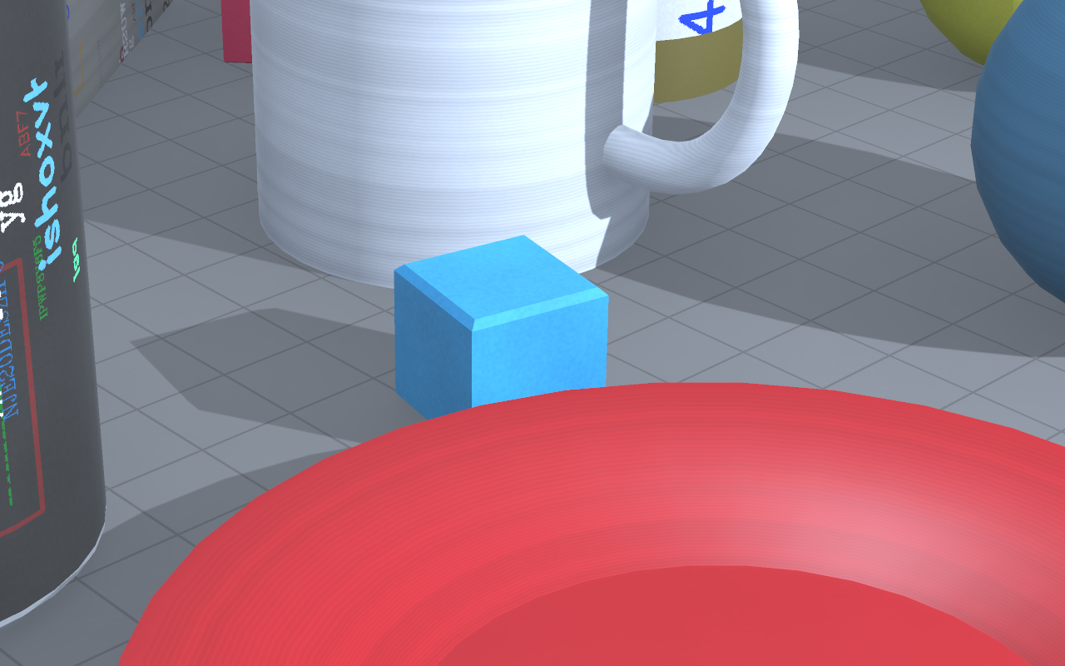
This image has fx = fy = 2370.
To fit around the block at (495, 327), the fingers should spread 3.8 centimetres.
